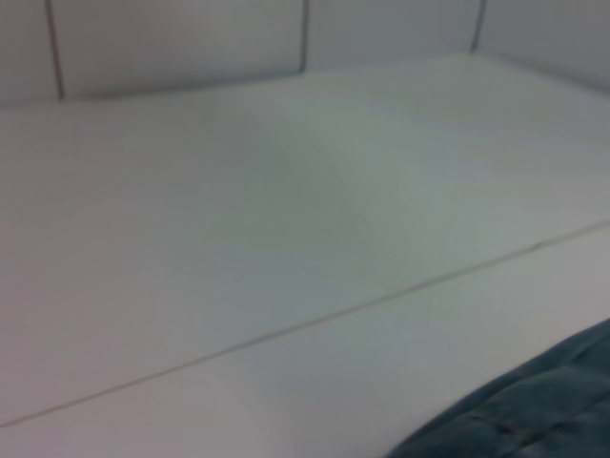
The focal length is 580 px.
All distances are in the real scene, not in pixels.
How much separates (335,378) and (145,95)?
58.2cm

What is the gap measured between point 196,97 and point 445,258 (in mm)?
470

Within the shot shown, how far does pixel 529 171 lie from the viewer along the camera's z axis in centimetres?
62.3

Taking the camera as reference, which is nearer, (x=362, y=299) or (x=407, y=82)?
(x=362, y=299)

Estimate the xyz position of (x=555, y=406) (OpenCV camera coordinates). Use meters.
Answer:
(0.148, 0.101, 0.339)

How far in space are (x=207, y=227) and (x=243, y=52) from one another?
0.472 m

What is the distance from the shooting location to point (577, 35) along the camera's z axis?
3.286ft

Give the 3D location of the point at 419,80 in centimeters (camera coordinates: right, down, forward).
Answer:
(18.5, -23.2, 89.5)

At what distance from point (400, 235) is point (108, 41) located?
20.72 inches

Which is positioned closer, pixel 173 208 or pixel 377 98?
pixel 173 208

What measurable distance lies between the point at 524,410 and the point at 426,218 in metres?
0.232

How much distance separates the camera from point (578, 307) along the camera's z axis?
0.429 meters

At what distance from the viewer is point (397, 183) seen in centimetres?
59.4

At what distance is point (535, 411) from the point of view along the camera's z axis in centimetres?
33.4

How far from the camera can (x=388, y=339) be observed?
396 mm

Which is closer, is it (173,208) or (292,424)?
(292,424)

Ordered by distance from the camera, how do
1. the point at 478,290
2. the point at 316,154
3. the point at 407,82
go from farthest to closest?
the point at 407,82, the point at 316,154, the point at 478,290

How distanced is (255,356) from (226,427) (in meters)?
0.059

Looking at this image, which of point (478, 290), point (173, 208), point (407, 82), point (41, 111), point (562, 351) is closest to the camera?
point (562, 351)

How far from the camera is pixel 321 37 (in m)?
0.951

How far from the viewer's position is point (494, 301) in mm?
434

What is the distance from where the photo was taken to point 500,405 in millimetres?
336

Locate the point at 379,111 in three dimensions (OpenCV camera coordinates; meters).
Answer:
(0.108, -0.161, 0.775)
